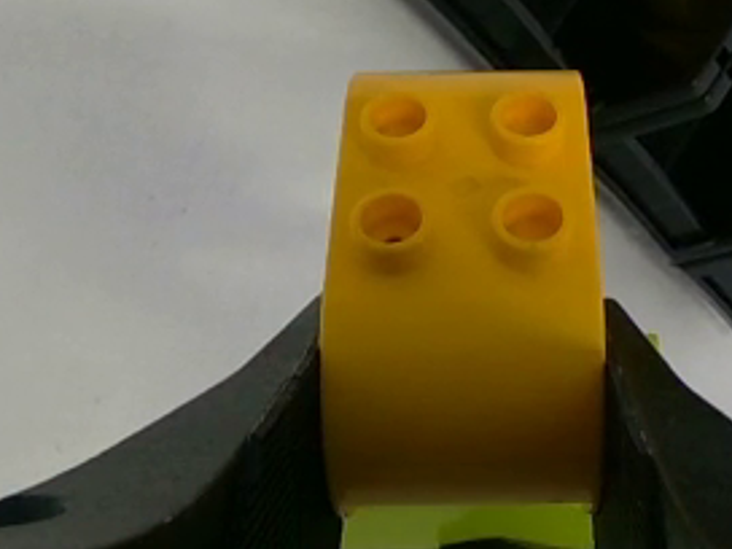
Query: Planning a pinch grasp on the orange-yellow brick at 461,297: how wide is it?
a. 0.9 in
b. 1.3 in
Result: b
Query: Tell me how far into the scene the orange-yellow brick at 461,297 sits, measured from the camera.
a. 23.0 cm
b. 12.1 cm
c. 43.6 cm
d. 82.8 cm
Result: b
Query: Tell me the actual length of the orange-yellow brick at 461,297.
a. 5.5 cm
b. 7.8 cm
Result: a
